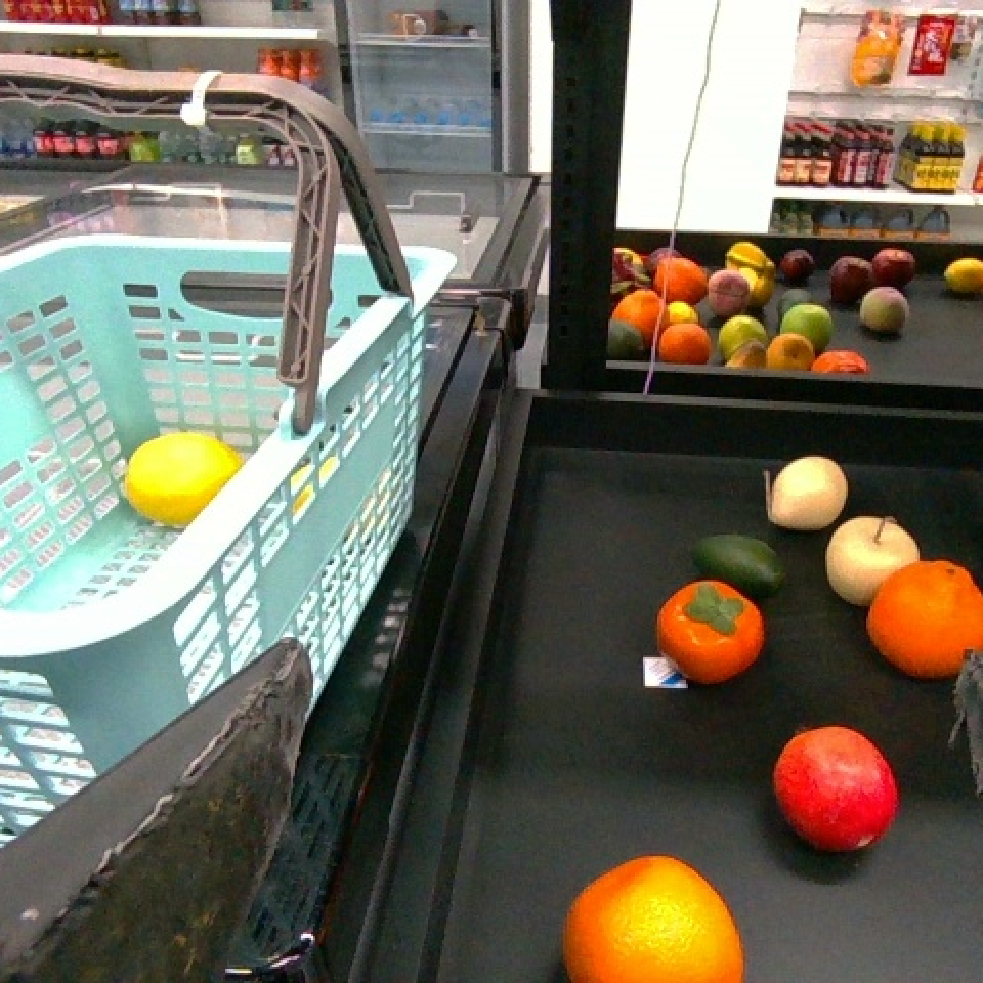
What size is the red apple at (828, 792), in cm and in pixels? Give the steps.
True size ≈ 7.7 cm
Edge pixels: (784, 814), (889, 762)
Apparent size = √((889 − 784)² + (814 − 762)²) = 117 px
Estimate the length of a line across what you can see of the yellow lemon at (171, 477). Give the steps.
True size ≈ 6.8 cm
Edge pixels: (140, 515), (207, 435)
Apparent size = √((207 − 140)² + (515 − 435)²) = 104 px
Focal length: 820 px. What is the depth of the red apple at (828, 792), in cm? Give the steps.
Distance = focal length × true size ÷ apparent size = 820 × 7.7 ÷ 117 = 54.0 cm
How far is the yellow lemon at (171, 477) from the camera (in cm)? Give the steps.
Distance = focal length × true size ÷ apparent size = 820 × 6.8 ÷ 104 = 53.6 cm
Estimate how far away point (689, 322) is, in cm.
122.6
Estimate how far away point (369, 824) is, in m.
0.414
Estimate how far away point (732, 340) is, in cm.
123.6
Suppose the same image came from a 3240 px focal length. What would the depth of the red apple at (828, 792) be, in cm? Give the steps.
Distance = focal length × true size ÷ apparent size = 3240 × 7.7 ÷ 117 = 213.2 cm
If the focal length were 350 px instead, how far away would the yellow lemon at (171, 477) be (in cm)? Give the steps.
Distance = focal length × true size ÷ apparent size = 350 × 6.8 ÷ 104 = 22.9 cm
